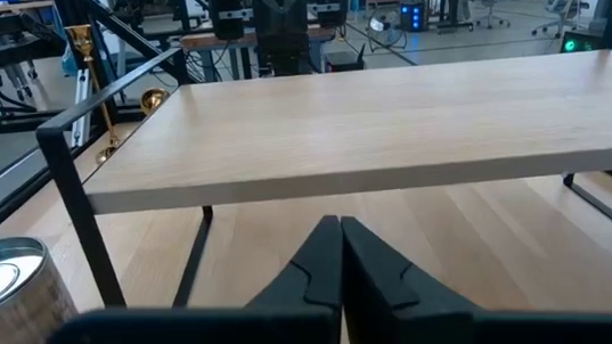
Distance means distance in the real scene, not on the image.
(1) Compute the norm of the vector from the point at (204, 140) to the point at (209, 276). Reply in plain English.
Solution: Best guess: 165 mm.
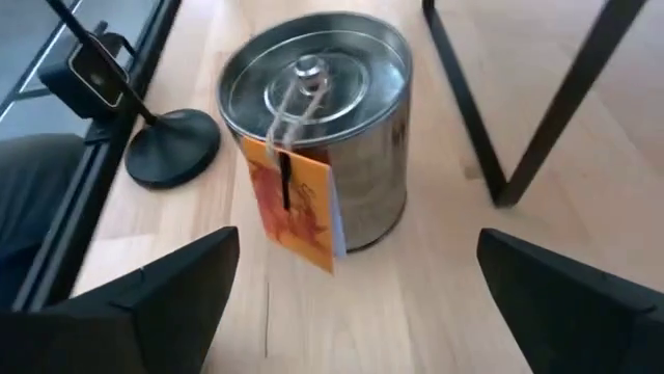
(2) Compute the norm of the vector from the point at (273, 211) to the point at (585, 83). Reply in plain English.
Solution: Best guess: 110 mm.
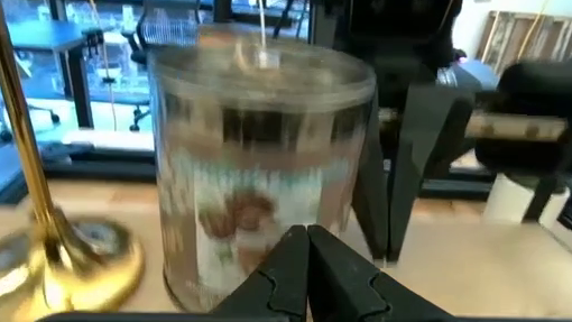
(3) Compute the norm of the vector from the point at (457, 276) to the point at (74, 200). Reply in plain English.
Solution: Best guess: 436 mm.
